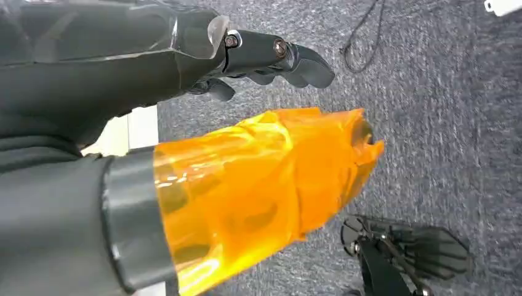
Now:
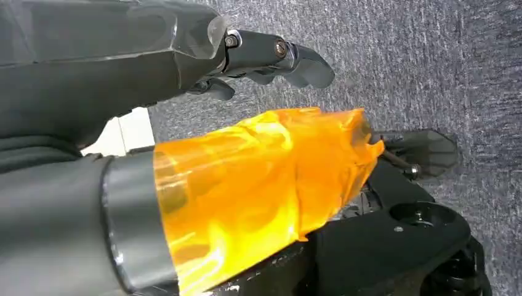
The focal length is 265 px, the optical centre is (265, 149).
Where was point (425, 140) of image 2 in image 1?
[436, 239]
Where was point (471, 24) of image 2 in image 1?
[487, 134]
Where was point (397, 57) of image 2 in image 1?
[413, 150]
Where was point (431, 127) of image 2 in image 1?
[442, 227]
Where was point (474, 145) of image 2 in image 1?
[487, 254]
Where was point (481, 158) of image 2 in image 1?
[494, 269]
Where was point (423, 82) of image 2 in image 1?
[437, 179]
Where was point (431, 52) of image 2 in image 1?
[446, 152]
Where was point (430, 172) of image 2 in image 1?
[439, 274]
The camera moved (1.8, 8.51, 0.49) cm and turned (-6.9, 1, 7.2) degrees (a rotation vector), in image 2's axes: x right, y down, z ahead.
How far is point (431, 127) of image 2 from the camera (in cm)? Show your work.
Match in image 1: (442, 227)
Lens distortion: small
With the camera's turn undone = (442, 227) rotated by (6.9, -1, -7.2) degrees = (438, 171)
Disparity in y = 171 - 127 = 44 px
Pixels from centre = 171 - 149 = 22 px
Depth = (focal length * move down - pixels from centre * move ahead) / disparity = (265 * 8.51 - 22 * 0.49) / 44 = (2255.15 - 10.78) / 44 = 2244.37 / 44 = 51.0 cm
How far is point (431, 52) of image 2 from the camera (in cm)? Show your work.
Match in image 1: (446, 152)
Lens distortion: small
With the camera's turn undone = (446, 152) rotated by (6.9, -1, -7.2) degrees = (438, 98)
Disparity in y = 98 - 52 = 46 px
Pixels from centre = 98 - 149 = -51 px
Depth = (focal length * move down - pixels from centre * move ahead) / disparity = (265 * 8.51 - (-51) * 0.49) / 46 = (2255.15 - (-24.99)) / 46 = 2280.14 / 46 = 49.6 cm
